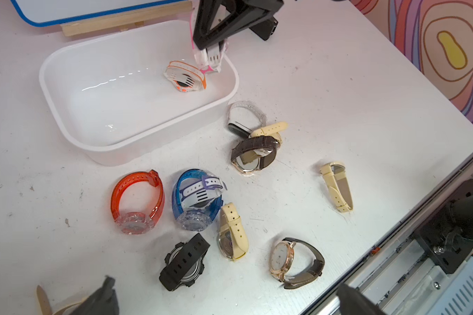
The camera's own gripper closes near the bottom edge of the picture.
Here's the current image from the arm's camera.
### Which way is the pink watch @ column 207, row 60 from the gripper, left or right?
Should be left.

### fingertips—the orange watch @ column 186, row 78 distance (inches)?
Roughly 14.1 in.

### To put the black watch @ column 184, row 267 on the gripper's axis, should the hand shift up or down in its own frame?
Shift down.

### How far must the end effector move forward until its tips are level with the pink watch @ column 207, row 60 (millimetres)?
213 mm.

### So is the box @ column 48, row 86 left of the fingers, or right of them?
My answer: left.

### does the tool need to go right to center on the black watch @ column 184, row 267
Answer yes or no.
No

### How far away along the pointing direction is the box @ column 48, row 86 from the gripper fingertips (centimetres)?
23.8 cm ahead.

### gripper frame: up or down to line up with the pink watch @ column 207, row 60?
The gripper should go up.

